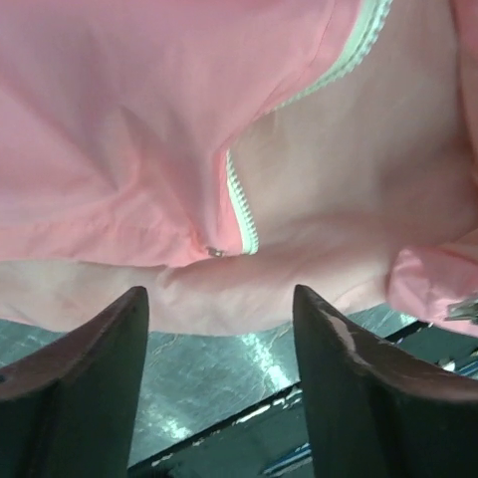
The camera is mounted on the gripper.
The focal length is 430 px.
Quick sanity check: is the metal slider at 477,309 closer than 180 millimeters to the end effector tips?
yes
